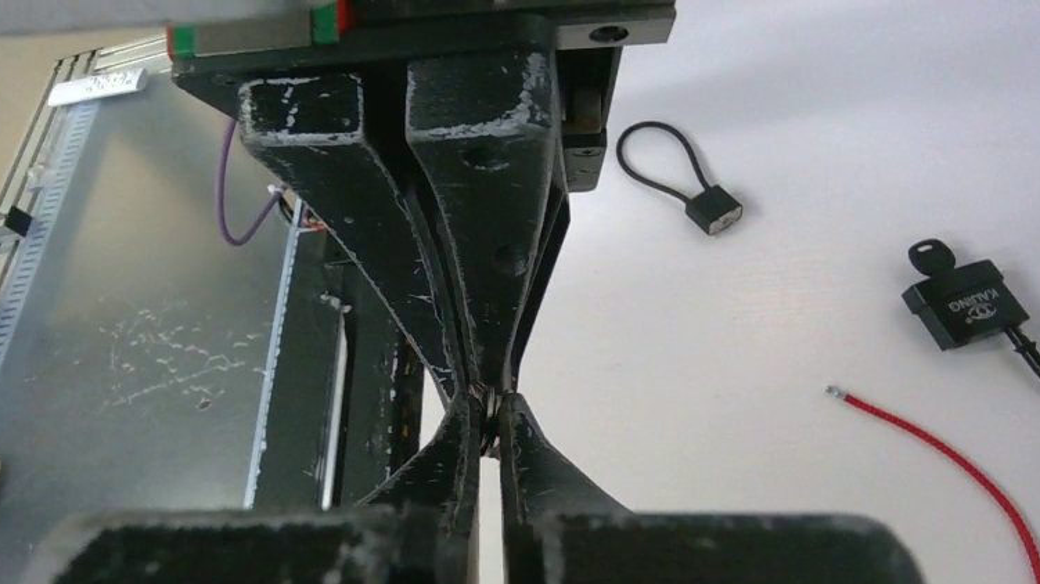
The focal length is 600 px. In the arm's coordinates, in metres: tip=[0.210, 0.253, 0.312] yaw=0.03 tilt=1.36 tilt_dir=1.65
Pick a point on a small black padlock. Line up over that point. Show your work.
Small black padlock: at (964, 303)
Spot straight below the gripper: (601, 549)
Error right in the picture ≈ 0.258 m
Error up in the picture ≈ 0.141 m
Picture right, in the arm's axes = (cos(yaw), sin(yaw)) = (cos(0.03), sin(0.03)) = (1.000, 0.030)
Picture up, in the arm's axes = (-sin(yaw), cos(yaw)) = (-0.030, 1.000)
Move = error right · picture right + error up · picture up = 0.258 · (1.000, 0.030) + 0.141 · (-0.030, 1.000) = (0.254, 0.149) m
New position = tip + move = (0.210, 0.253) + (0.254, 0.149) = (0.464, 0.402) m
Length of the move = √(0.254² + 0.149²) = 0.294 m
Lined up already (within 0.02 m)? 0.294 ≥ 0.02, so no
